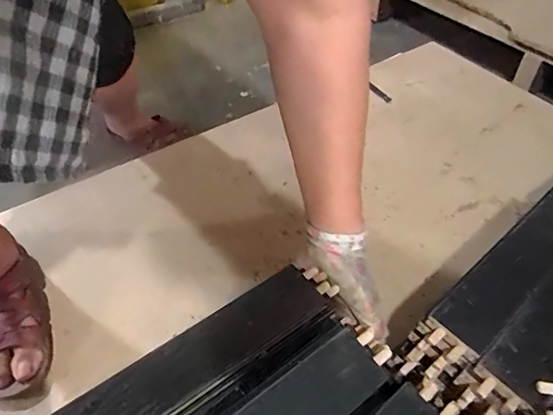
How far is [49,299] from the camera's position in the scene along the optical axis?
0.559m

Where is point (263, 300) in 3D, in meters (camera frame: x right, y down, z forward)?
(-0.011, 0.082, 0.385)

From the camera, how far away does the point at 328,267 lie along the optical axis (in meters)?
0.417

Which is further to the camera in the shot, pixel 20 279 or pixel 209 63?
pixel 209 63

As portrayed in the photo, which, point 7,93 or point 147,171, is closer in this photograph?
point 7,93

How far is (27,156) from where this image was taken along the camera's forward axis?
13.54 inches

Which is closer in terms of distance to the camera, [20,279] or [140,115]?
[20,279]

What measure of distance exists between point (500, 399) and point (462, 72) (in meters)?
0.719

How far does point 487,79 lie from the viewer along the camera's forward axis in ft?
2.814

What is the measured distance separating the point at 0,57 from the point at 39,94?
4.1 centimetres

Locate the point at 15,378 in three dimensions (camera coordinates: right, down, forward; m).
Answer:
(-0.280, 0.183, 0.480)

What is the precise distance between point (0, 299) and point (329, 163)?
1.330 ft

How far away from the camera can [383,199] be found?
26.26 inches

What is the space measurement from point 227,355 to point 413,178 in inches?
18.26

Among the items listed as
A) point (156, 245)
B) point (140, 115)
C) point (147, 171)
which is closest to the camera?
point (156, 245)

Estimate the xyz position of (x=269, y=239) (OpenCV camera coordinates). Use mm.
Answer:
(-9, 46, 618)

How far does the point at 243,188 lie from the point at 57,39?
1.231 feet

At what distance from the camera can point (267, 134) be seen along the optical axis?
0.863 metres

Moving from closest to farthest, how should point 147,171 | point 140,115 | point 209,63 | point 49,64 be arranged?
point 49,64 < point 147,171 < point 140,115 < point 209,63

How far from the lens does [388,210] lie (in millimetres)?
655

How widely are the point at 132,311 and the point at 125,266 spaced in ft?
0.253

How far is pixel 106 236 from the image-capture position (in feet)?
2.108

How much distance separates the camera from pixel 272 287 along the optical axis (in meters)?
0.392
